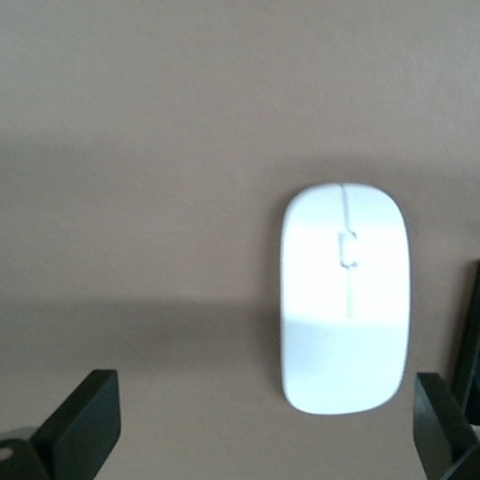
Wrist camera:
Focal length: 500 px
### Which side edge of the image is the mouse not close to, left or right?
Left

### Looking at a transparency of this image from the side where it reads correctly, is the mouse to the right or left?
Right

